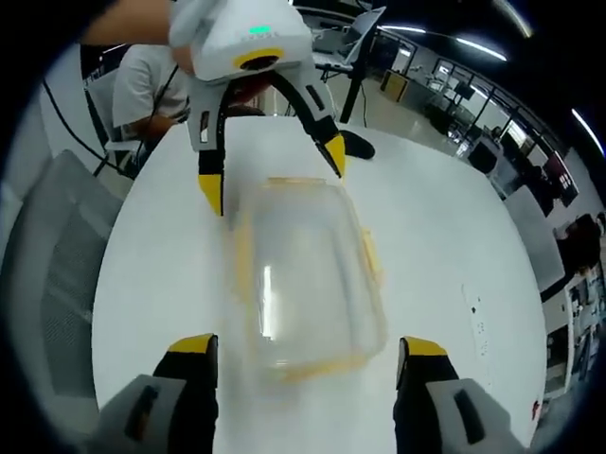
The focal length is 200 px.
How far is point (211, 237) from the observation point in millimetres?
233

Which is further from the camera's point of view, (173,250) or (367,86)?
(367,86)

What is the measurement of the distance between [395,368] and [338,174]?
236mm

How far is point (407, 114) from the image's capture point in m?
2.939

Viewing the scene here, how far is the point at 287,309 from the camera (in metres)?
0.206

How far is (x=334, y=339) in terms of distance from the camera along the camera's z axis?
0.197 metres

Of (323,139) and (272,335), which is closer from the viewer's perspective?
(323,139)

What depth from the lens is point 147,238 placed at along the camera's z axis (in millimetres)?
213

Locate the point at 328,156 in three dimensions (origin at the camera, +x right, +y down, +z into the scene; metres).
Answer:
(0.024, -0.083, 0.182)

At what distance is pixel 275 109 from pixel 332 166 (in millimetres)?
2033

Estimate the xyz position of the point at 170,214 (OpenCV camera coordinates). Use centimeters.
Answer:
(-19.2, -3.9, 24.0)

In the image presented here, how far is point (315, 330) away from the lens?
0.652 feet

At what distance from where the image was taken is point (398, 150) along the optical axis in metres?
0.439

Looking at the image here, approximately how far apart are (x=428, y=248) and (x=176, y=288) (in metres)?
0.370

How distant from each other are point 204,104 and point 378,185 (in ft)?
1.019

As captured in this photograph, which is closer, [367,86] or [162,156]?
[162,156]

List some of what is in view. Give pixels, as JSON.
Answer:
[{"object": "light shirt", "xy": [147, 85]}]

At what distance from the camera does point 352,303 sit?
0.221 metres
